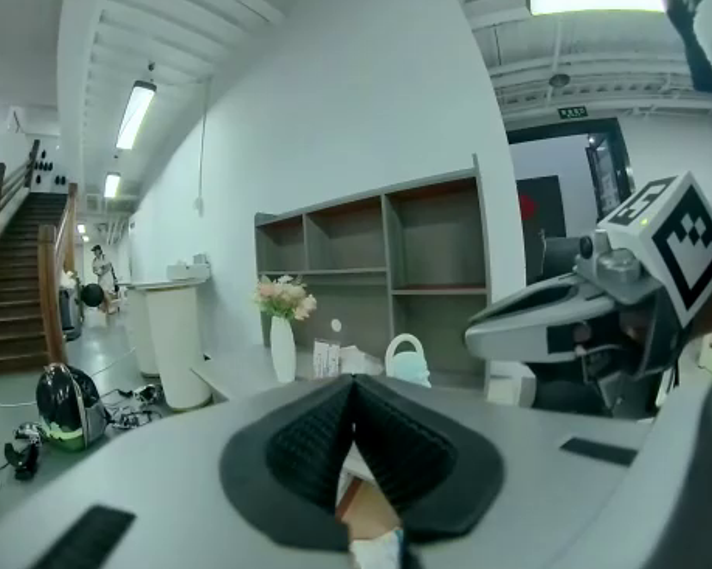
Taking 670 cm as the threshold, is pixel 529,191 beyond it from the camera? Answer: nope
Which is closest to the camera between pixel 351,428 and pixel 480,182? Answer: pixel 351,428
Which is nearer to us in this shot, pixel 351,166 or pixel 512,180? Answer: pixel 512,180
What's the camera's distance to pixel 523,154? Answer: 264 cm
